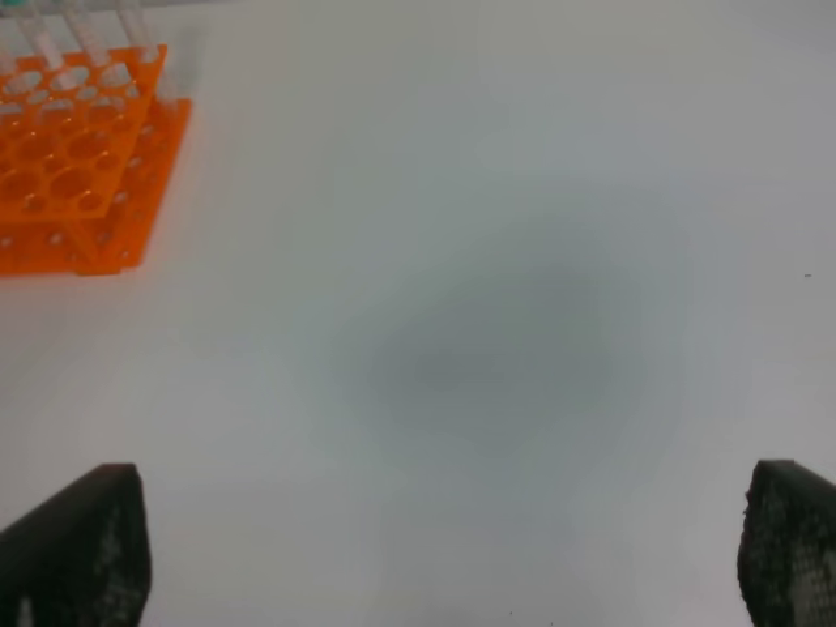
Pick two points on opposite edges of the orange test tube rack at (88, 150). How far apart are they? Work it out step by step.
Actual span ≈ 13.8 cm
Edges: (95, 67), (95, 273)
Span in the image = 273 − 67 = 206 px
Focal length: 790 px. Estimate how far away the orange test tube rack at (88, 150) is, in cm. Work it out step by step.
Depth = focal length × actual span ÷ span in the image = 790 × 13.8 ÷ 206 = 52.9 cm
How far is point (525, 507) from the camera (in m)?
0.397
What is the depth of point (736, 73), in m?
0.591
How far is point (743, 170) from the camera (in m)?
0.528
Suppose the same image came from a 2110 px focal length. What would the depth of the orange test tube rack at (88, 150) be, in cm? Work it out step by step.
Depth = focal length × actual span ÷ span in the image = 2110 × 13.8 ÷ 206 = 141.3 cm
